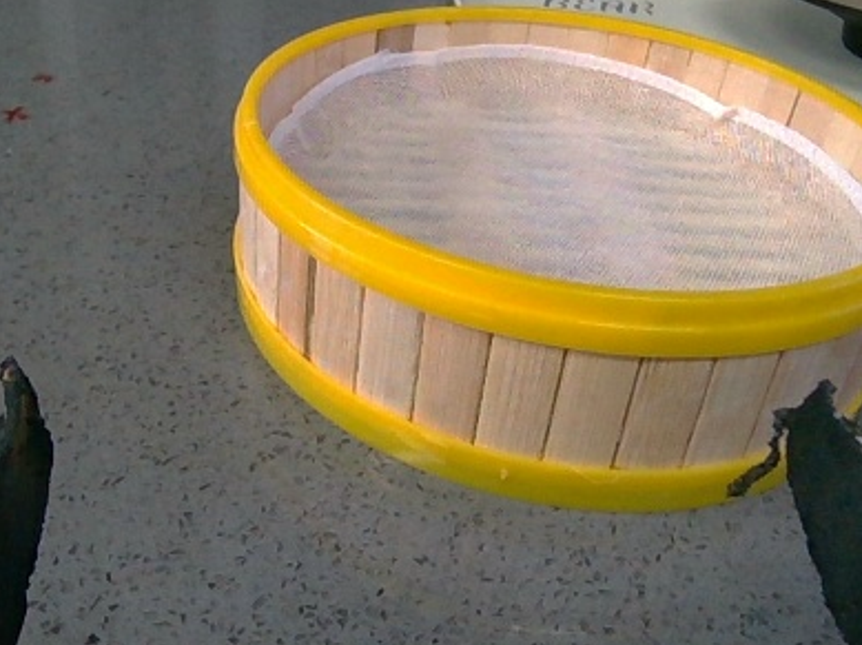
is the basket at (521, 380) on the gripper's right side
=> Yes.
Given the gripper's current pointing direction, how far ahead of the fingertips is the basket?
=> The remaining forward travel before the fingers are even with the basket is 3.7 inches.
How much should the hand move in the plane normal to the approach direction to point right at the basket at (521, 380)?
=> The in-plane displacement from the gripper axis to the basket at (521, 380) amounts to 1.5 inches to the right and 2.6 inches down.
